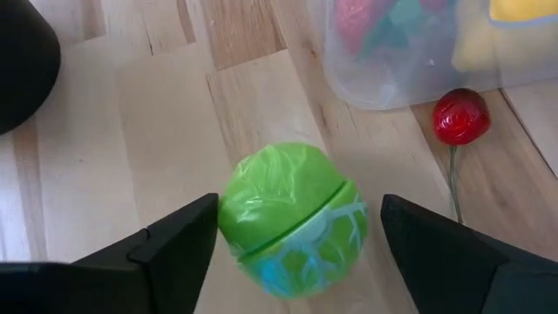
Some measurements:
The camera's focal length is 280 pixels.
* **the green ball-shaped veggie at column 292, row 218 left/right from fingers:** 7 millimetres left
